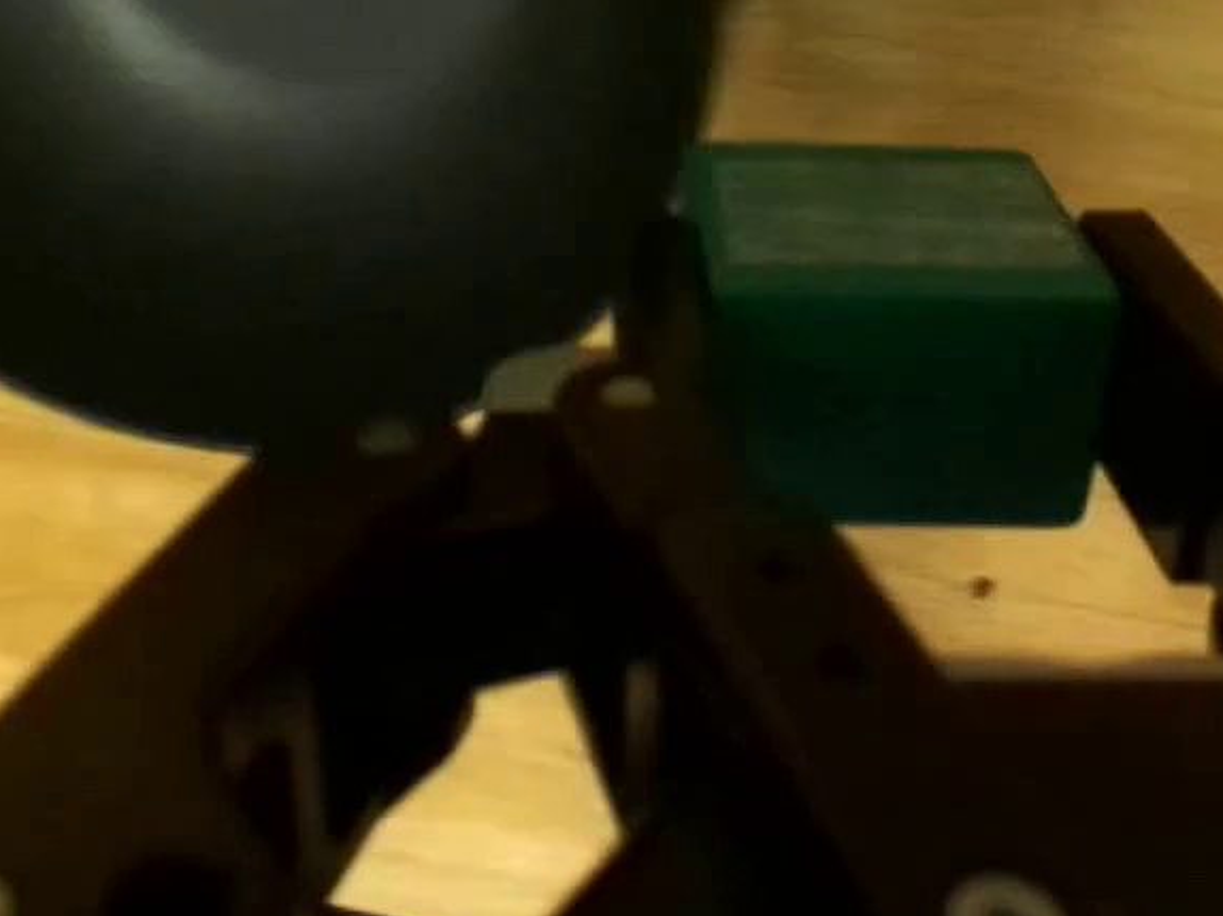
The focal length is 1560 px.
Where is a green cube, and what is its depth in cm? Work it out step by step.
Pixel: (917, 299)
Edge pixels: (708, 331), (1110, 339)
Size in the image = √((1110 − 708)² + (339 − 331)²) = 402 px
Actual size ≈ 3.7 cm
Depth = focal length × actual size / size in the image = 1560 × 3.7 / 402 = 14.4 cm
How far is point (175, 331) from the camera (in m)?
0.29
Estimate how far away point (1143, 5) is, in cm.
27.3
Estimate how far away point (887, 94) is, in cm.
29.0
